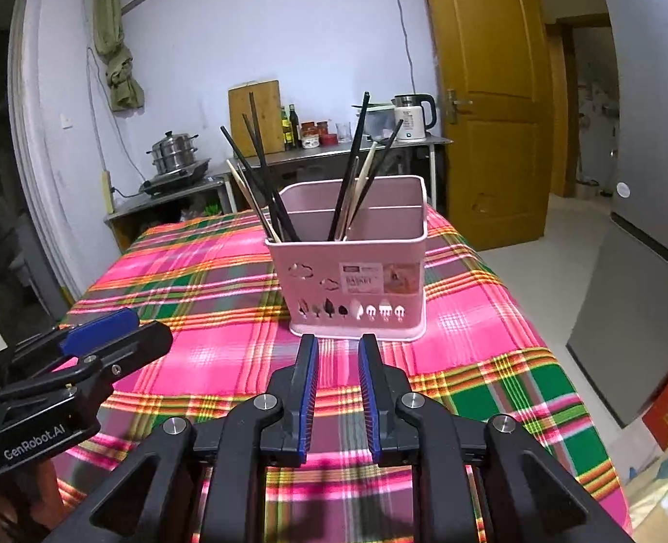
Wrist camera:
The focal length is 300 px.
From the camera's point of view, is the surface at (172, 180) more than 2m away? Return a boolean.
false
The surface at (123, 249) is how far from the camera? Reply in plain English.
It's about 1.38m away.
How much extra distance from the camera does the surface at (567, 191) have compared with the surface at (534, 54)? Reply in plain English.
Close to 1.24m.
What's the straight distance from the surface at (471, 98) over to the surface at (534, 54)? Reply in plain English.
It comes to 0.62m.
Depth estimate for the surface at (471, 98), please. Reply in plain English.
That's 1.25m.
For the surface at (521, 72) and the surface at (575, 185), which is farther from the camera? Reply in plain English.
I think the surface at (575, 185).
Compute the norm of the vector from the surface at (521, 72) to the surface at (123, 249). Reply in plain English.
approx 2.48m
